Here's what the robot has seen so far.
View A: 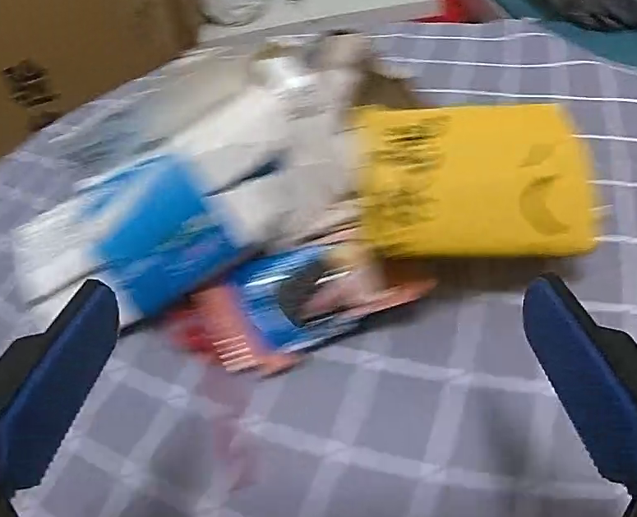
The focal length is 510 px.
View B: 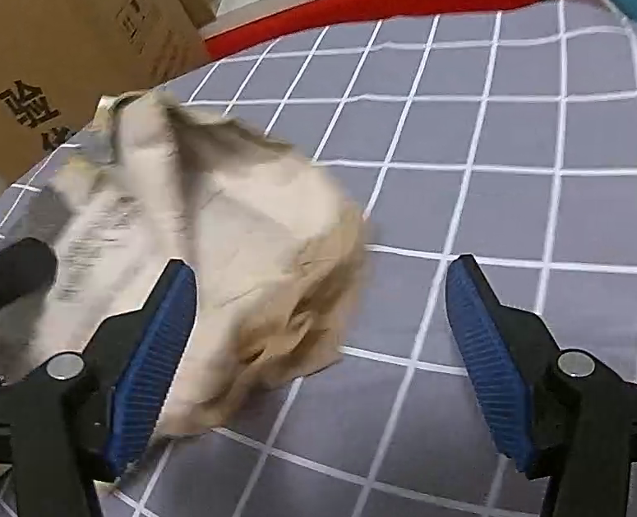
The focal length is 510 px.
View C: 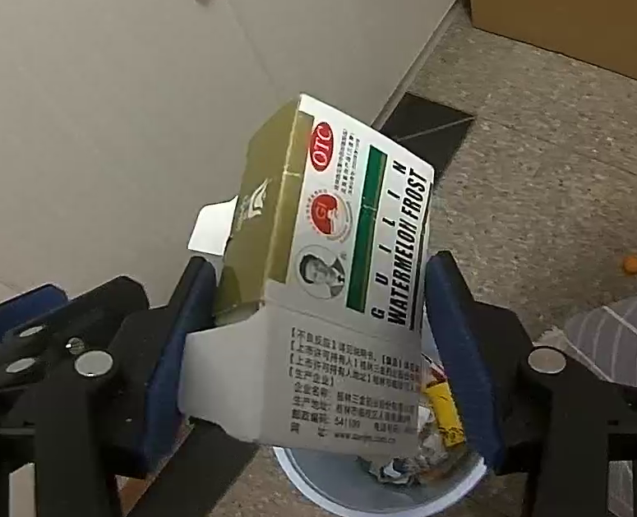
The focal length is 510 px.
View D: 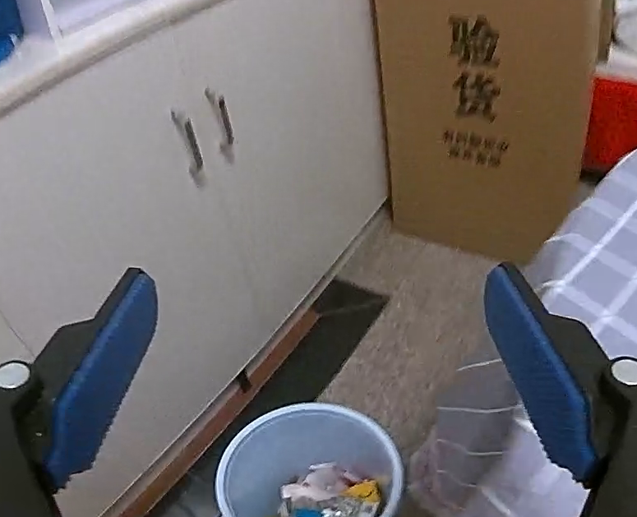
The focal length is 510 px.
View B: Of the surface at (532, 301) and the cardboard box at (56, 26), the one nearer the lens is the surface at (532, 301).
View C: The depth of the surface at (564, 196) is 79.8 centimetres.
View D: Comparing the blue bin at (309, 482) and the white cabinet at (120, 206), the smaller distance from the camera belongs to the white cabinet.
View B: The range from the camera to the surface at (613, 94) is 17.0 centimetres.
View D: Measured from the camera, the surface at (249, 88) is 77.1 centimetres away.
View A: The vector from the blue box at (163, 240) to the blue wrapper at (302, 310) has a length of 6.2 centimetres.
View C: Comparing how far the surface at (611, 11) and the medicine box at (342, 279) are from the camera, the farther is the surface at (611, 11).
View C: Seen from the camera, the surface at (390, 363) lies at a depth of 11.3 centimetres.
